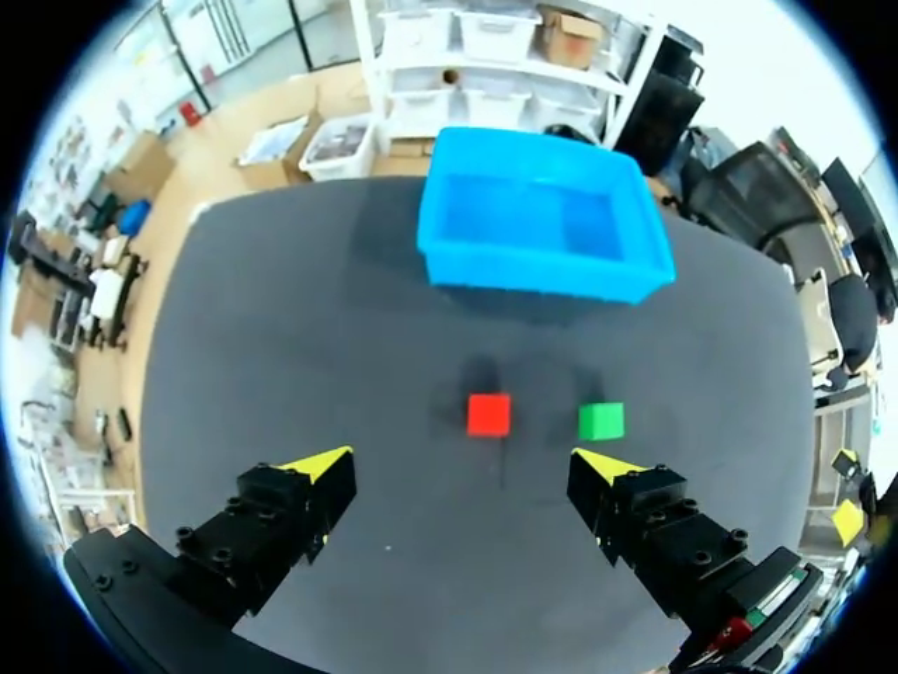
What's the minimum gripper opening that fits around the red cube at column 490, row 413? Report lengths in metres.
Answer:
about 0.033 m
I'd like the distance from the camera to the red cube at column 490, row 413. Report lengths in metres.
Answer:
about 0.218 m
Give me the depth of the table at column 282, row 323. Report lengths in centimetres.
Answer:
about 26.3 cm
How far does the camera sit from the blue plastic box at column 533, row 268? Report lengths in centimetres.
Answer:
about 23.4 cm
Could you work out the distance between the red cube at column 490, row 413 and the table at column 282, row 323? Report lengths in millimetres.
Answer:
about 222 mm
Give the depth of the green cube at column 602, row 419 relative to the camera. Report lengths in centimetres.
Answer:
about 21.9 cm
